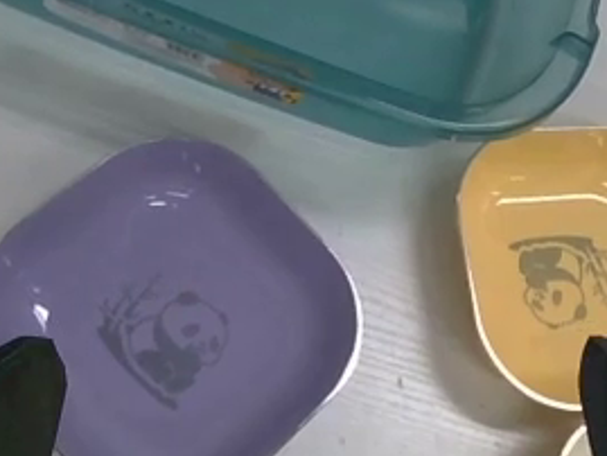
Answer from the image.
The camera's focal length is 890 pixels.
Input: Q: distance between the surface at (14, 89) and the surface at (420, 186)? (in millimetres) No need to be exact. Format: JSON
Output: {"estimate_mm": 205}
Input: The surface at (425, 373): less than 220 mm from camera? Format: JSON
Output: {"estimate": false}
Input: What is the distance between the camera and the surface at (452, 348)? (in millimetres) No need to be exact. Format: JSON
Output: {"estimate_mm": 430}
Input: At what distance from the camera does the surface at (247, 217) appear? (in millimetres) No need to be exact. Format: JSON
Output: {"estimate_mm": 416}
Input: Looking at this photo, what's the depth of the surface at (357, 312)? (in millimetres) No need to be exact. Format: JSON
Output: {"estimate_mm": 394}
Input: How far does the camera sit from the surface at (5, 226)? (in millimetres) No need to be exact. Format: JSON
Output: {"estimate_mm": 406}
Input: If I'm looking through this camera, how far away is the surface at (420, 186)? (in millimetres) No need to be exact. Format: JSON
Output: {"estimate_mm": 457}
